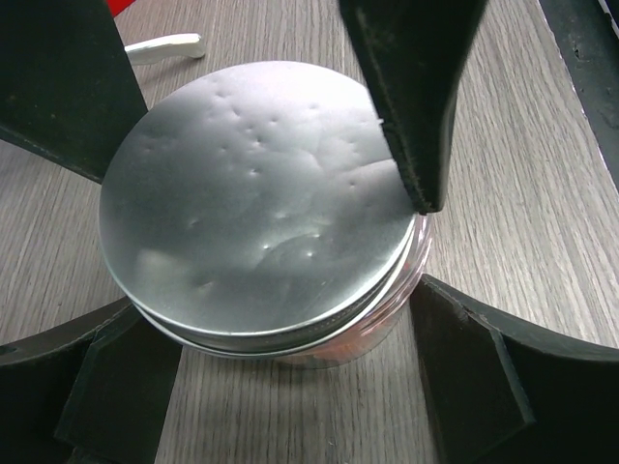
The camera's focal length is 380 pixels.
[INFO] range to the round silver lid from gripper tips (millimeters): 64
